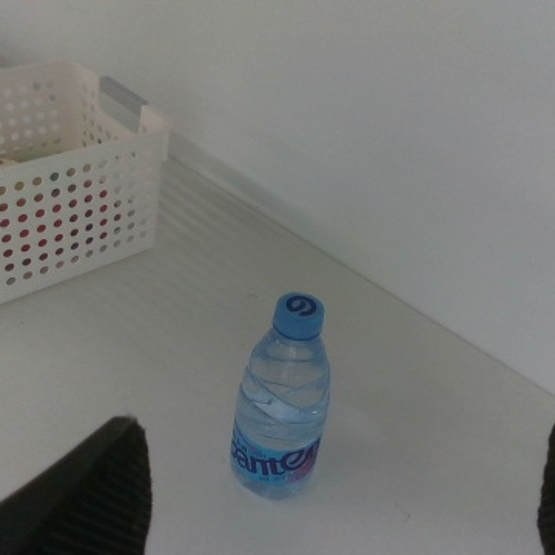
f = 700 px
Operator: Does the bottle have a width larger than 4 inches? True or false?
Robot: False.
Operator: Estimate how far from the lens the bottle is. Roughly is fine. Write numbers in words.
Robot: Eighteen inches.
